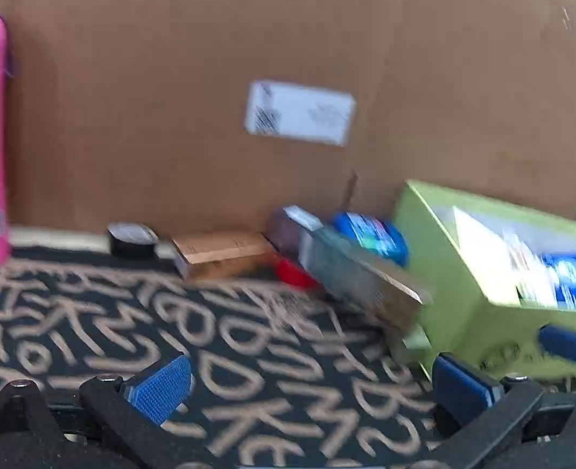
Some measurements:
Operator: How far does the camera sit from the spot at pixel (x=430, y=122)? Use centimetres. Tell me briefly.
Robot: The spot at pixel (x=430, y=122) appears at a camera distance of 32.1 cm.
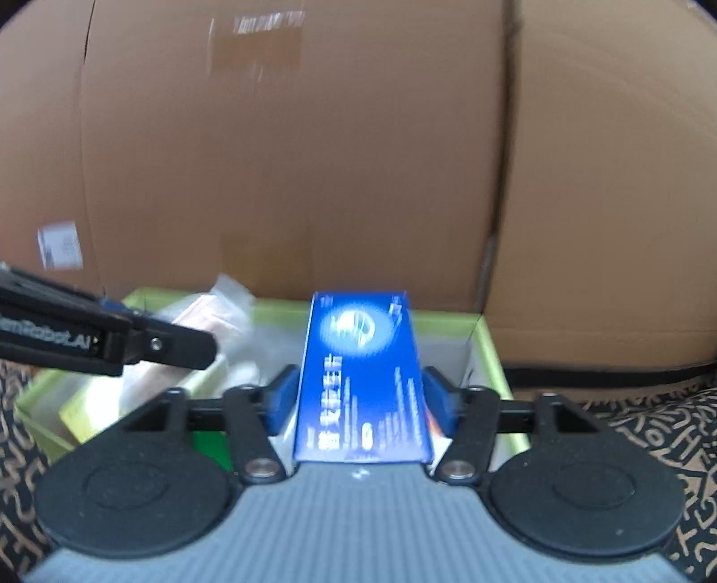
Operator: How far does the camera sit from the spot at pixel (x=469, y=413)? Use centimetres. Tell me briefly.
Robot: The spot at pixel (x=469, y=413) appears at a camera distance of 7.6 cm.
